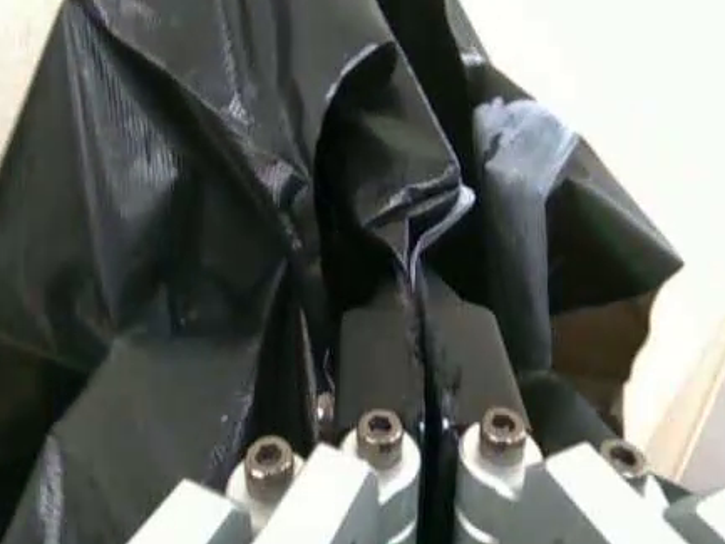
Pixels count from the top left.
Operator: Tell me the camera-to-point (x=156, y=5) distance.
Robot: 13.9 centimeters
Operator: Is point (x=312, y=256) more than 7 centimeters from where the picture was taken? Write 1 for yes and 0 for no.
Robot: 1
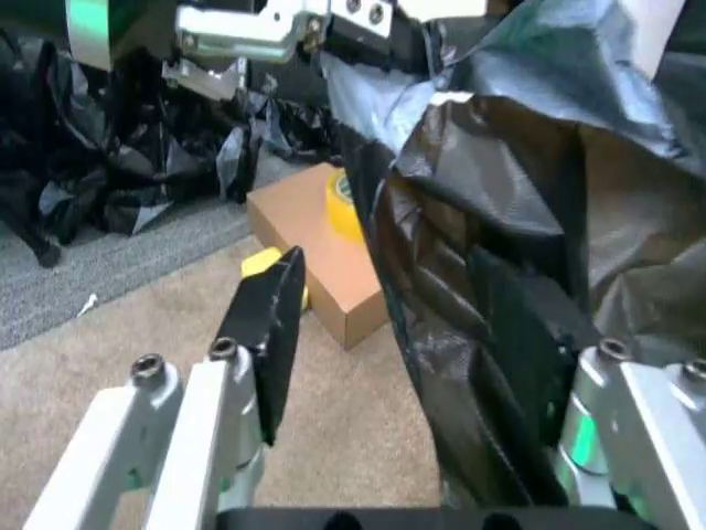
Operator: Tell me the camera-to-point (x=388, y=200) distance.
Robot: 13.9 centimeters
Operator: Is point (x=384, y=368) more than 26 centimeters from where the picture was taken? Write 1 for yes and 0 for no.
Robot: 1
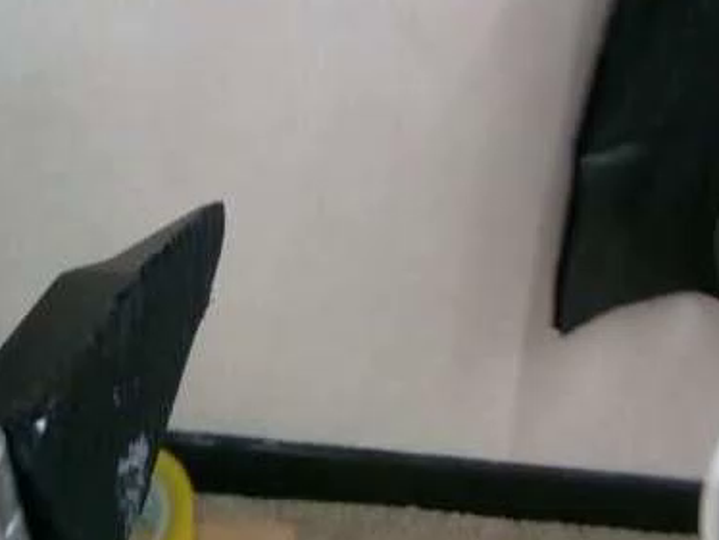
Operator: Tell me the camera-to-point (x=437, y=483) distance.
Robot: 63.3 centimeters
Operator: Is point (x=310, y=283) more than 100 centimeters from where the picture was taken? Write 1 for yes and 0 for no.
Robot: 0
